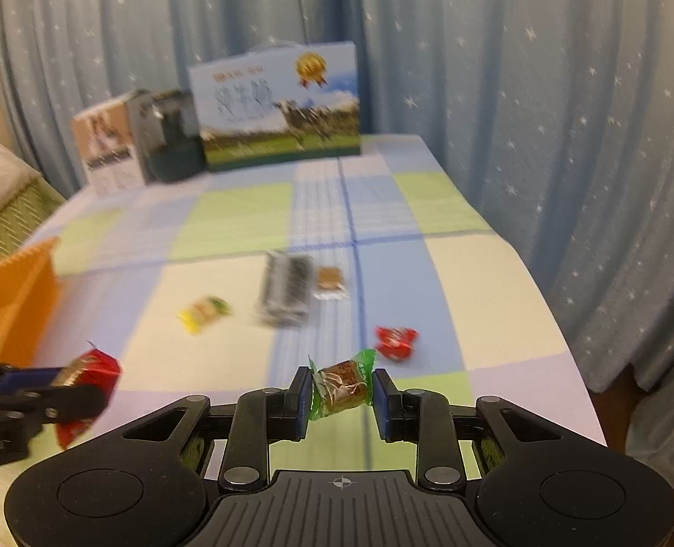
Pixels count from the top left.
depth of the green-wrapped brown candy located at <343, 383>
a. 278 mm
b. 132 mm
c. 63 mm

b

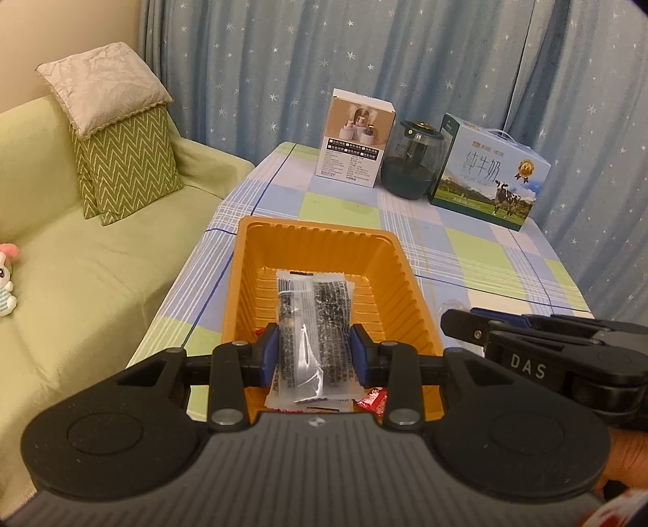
depth of the spot at pixel <416, 207>
a. 2571 mm
b. 1277 mm
c. 634 mm

c

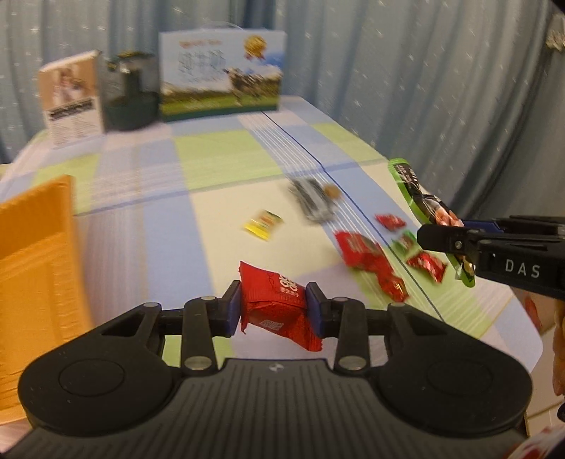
depth of the table located at <219, 155>
a. 247 mm
b. 734 mm
c. 143 mm
d. 426 mm

d

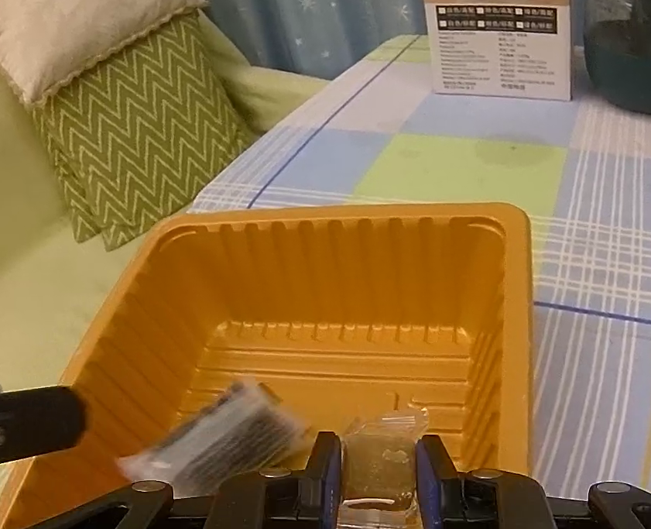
depth of the orange plastic tray located at <347, 269>
a. 315 mm
b. 115 mm
c. 161 mm
d. 225 mm

a

